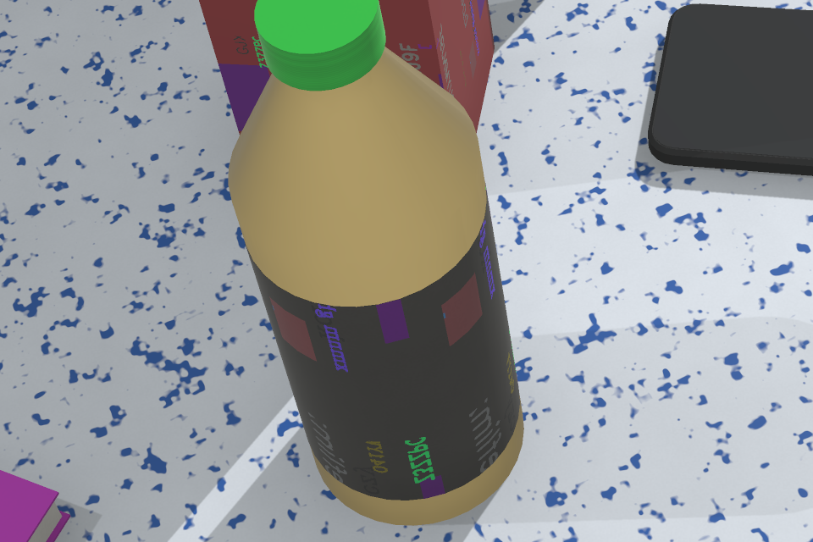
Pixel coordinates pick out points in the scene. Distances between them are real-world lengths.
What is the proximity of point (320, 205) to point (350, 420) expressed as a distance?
8.9 cm

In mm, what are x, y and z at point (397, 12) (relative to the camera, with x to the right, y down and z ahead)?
(-3, -79, 627)

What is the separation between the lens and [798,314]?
2.129 ft

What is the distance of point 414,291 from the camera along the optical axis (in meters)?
0.532

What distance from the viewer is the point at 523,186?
69.5cm

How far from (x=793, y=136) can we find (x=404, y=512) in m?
0.185

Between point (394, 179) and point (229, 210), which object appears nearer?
point (394, 179)

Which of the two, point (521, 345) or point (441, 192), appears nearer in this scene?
point (441, 192)

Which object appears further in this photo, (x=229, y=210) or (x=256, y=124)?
(x=229, y=210)

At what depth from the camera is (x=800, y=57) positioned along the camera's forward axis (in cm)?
70.2

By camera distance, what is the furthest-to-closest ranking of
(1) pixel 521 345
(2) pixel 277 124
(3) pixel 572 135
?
(3) pixel 572 135 → (1) pixel 521 345 → (2) pixel 277 124

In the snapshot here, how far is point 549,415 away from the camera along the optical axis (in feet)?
2.096

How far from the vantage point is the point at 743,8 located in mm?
719

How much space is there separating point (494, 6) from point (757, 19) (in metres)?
0.096

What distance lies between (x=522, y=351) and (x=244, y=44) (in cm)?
13.1

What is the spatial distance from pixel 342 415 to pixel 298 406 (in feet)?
0.095

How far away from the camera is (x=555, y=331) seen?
65.8 cm

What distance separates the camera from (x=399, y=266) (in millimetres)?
522

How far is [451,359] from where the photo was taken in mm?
562

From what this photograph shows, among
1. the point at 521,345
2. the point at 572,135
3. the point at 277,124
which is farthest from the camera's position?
the point at 572,135

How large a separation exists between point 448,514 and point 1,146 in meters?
0.230

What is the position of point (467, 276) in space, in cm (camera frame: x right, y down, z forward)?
(1.6, 0.1, 54.5)

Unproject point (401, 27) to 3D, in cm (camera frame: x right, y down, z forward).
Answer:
(-0.1, -7.5, 63.2)
